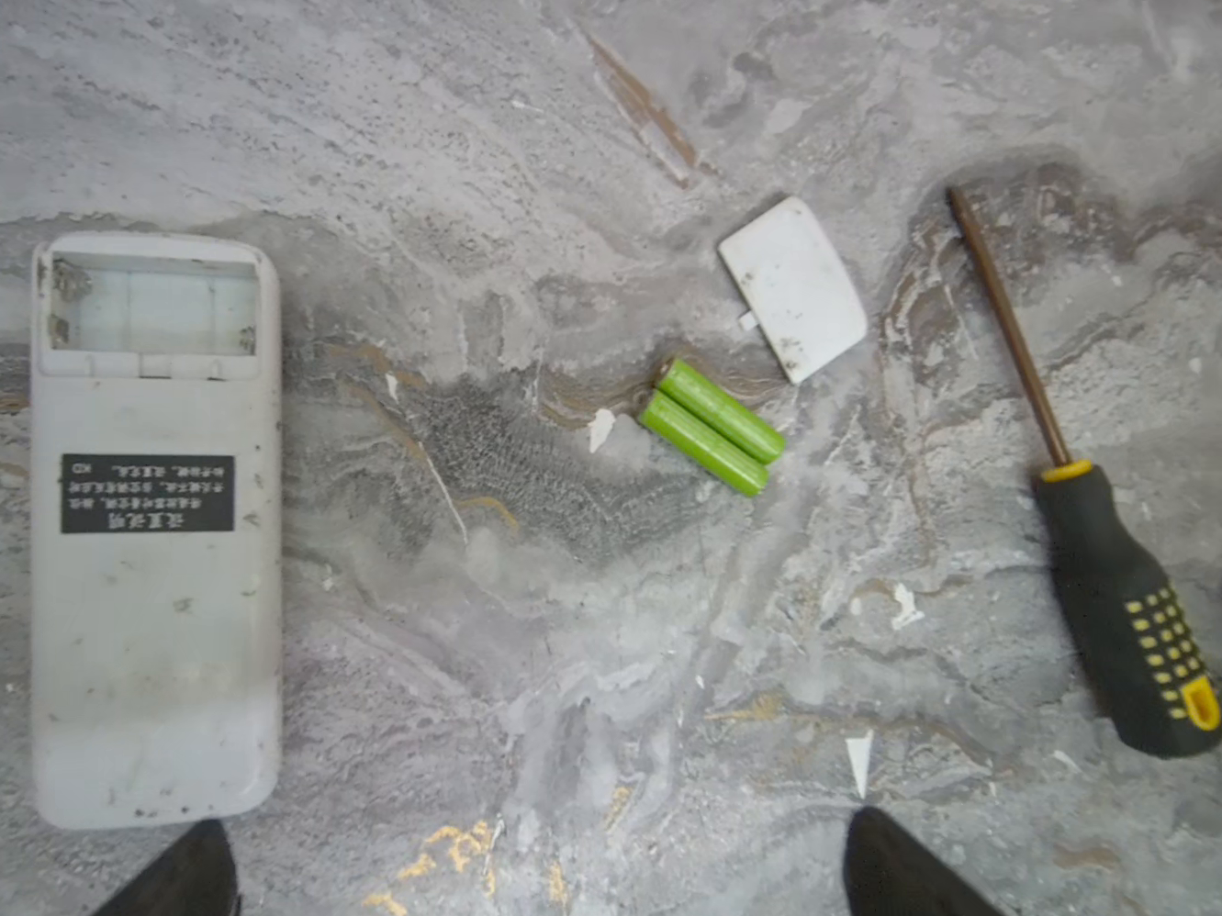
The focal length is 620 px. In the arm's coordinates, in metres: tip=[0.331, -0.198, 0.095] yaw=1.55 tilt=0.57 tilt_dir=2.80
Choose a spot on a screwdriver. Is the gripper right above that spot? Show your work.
Screwdriver: at (1126, 621)
Going straight down, the gripper lands at: (469, 709)
Gap right in the image ≈ 0.209 m
Gap up in the image ≈ 0.019 m
Image right, in the arm's axes = (cos(yaw), sin(yaw)) = (cos(1.55), sin(1.55)) = (0.021, 1.000)
Image up, in the arm's axes = (-sin(yaw), cos(yaw)) = (-1.000, 0.021)
Move = gap right × image right + gap up × image up = 0.209 × (0.021, 1.000) + 0.019 × (-1.000, 0.021) = (-0.015, 0.209) m
Goal = tip + move = (0.331, -0.198) + (-0.015, 0.209) = (0.316, 0.011) m
Distance to move = √((-0.015)² + 0.209²) = 0.210 m
Lined up (within 0.02 m)? 0.210 ≥ 0.02, so no
